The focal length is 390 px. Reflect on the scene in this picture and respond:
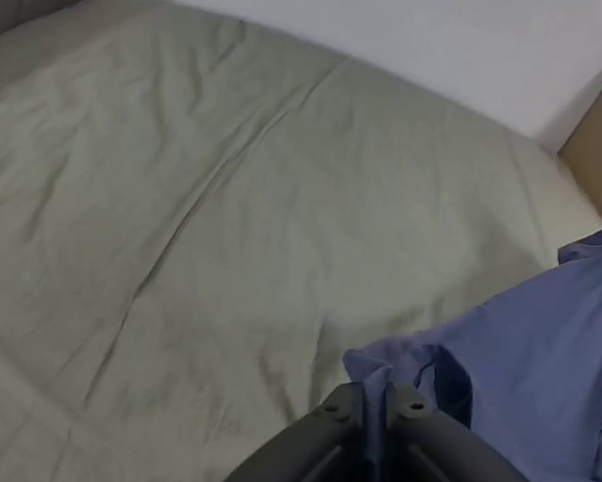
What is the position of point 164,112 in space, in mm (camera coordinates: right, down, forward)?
(-191, -171, 494)

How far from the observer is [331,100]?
683 mm

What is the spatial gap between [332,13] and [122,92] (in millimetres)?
634

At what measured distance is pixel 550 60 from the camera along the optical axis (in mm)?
881

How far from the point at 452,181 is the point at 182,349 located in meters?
0.51

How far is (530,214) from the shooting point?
2.103 ft

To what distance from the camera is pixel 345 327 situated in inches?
13.60

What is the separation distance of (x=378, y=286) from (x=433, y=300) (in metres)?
0.07

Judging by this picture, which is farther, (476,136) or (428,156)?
(476,136)

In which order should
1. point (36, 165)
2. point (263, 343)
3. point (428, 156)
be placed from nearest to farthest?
1. point (263, 343)
2. point (36, 165)
3. point (428, 156)

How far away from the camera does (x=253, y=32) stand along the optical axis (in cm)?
84.4

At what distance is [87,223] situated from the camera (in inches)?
13.19

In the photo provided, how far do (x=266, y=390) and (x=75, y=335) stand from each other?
15.3 cm

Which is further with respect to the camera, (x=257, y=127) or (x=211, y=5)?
(x=211, y=5)

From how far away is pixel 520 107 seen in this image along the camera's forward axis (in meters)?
1.00

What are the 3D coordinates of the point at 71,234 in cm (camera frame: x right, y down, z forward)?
(-21.2, -0.4, 32.1)

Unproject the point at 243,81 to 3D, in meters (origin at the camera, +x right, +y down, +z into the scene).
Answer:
(-0.106, -0.272, 0.632)

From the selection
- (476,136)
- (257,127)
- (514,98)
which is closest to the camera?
(257,127)

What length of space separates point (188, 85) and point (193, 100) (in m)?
0.05

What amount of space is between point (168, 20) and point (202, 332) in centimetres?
75.7

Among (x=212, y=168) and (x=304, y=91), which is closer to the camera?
(x=212, y=168)

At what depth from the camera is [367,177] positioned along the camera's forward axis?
1.754 ft

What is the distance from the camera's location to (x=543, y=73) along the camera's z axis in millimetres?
910
